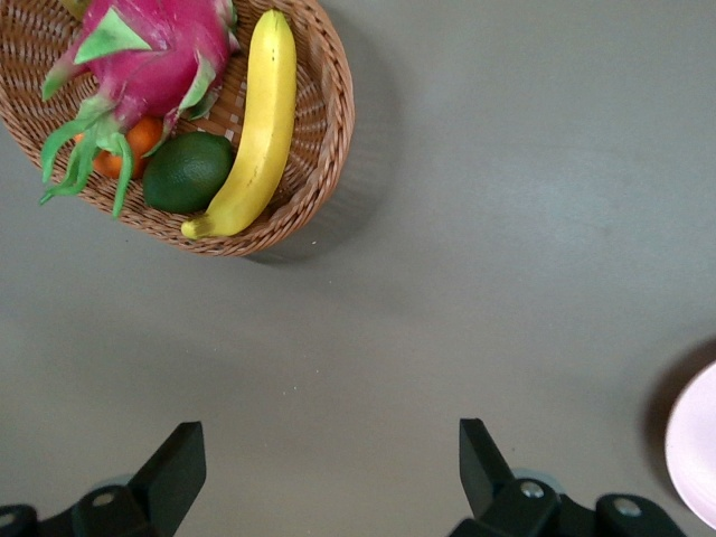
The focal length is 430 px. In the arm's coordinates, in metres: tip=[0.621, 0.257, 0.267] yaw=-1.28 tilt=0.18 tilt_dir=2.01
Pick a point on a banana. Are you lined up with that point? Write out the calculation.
Banana: pixel (247, 190)
Going straight down, the gripper lands at: (396, 292)
Gap right in the picture ≈ -0.120 m
Gap up in the picture ≈ 0.098 m
Picture right, in the arm's axes = (cos(yaw), sin(yaw)) = (cos(-1.28), sin(-1.28)) = (0.287, -0.958)
Picture up, in the arm's axes = (-sin(yaw), cos(yaw)) = (0.958, 0.287)
Move = gap right * picture right + gap up * picture up = -0.120 * (0.287, -0.958) + 0.098 * (0.958, 0.287) = (0.059, 0.143) m
Goal = tip + move = (0.621, 0.257) + (0.059, 0.143) = (0.680, 0.400) m
Distance to move = sqrt(0.059^2 + 0.143^2) = 0.155 m
Lined up (within 0.02 m)? 0.155 >= 0.02, so no
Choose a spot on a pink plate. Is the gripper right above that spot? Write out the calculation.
Pink plate: pixel (691, 422)
Going straight down, the gripper lands at: (396, 292)
Gap right in the picture ≈ 0.265 m
Gap up in the picture ≈ -0.111 m
Picture right, in the arm's axes = (cos(yaw), sin(yaw)) = (cos(-1.28), sin(-1.28)) = (0.287, -0.958)
Picture up, in the arm's axes = (-sin(yaw), cos(yaw)) = (0.958, 0.287)
Move = gap right * picture right + gap up * picture up = 0.265 * (0.287, -0.958) + (-0.111) * (0.958, 0.287) = (-0.030, -0.286) m
Goal = tip + move = (0.621, 0.257) + (-0.030, -0.286) = (0.591, -0.029) m
Distance to move = sqrt((-0.030)^2 + (-0.286)^2) = 0.288 m
Lined up (within 0.02 m)? 0.288 >= 0.02, so no
